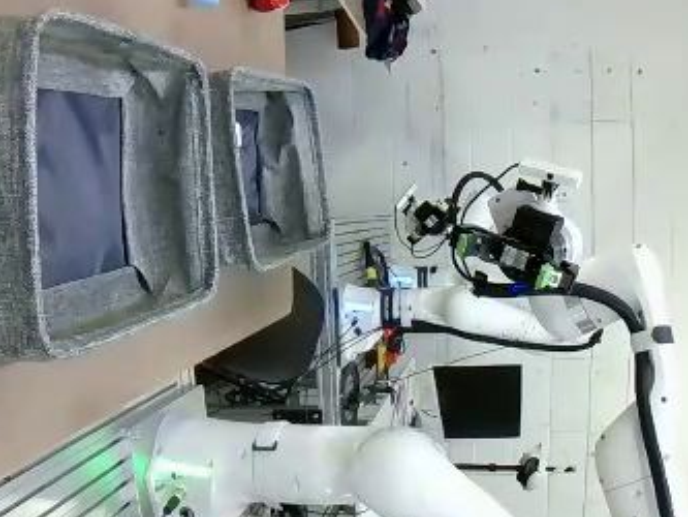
**How far away from the viewer does the spot at (197, 261) sit, in feet?**
2.3 ft.

**Depth check: is the spot at (401, 443) in front of the spot at (612, 5) from the camera's point of view?**
Yes.

**Length of the straight line joining the spot at (197, 261) and the spot at (401, 443), in feet?**
1.2 ft.

**Checking: how far is the spot at (412, 414) from my camera right now, in feet?**
9.4 ft.

**Find the depth of the spot at (333, 261). (in feet)**
6.7 ft.

**farther from camera: the spot at (412, 391) than the spot at (393, 482)?**
Yes.

